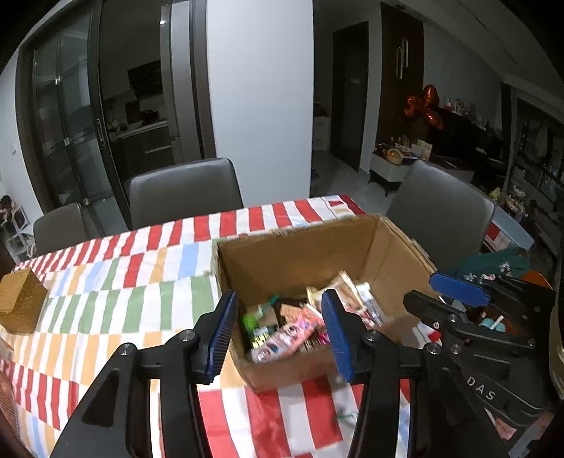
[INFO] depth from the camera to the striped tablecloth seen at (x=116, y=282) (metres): 0.38
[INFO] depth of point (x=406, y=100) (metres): 1.79
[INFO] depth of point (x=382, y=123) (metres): 1.98
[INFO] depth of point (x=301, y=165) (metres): 1.36
